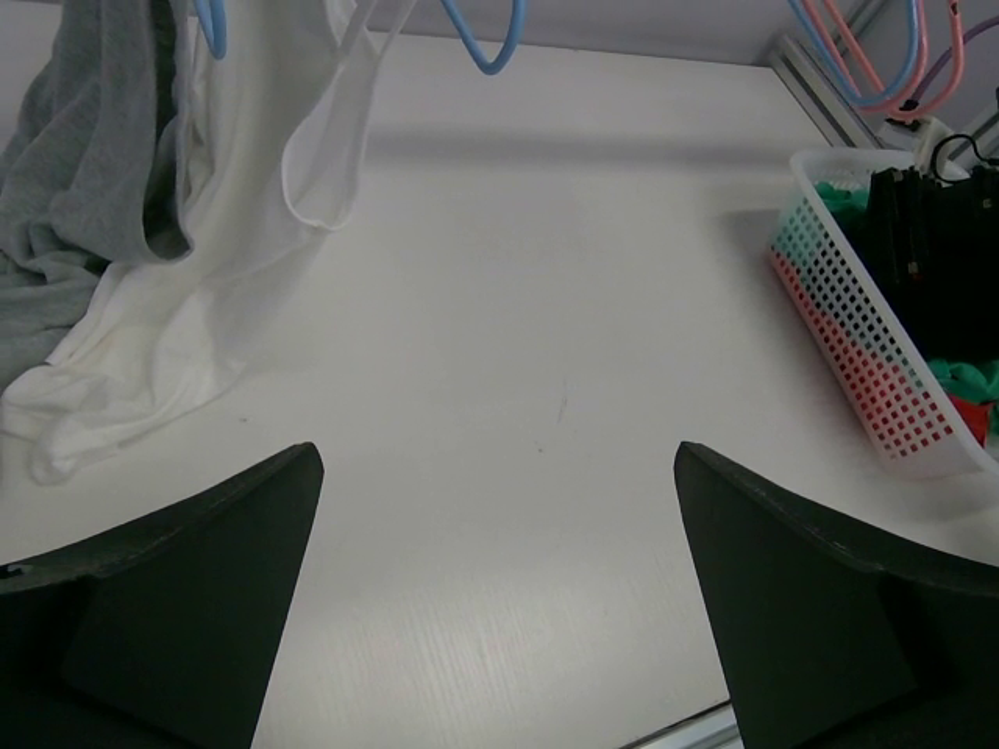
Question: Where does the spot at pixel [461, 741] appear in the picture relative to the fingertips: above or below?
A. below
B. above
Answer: A. below

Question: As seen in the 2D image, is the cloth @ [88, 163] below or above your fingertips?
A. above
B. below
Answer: A. above

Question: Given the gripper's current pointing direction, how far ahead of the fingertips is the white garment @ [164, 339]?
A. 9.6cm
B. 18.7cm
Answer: B. 18.7cm

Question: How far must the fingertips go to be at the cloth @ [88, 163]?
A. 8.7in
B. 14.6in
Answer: B. 14.6in

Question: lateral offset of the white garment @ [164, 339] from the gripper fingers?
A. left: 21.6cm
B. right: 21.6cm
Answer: A. left: 21.6cm

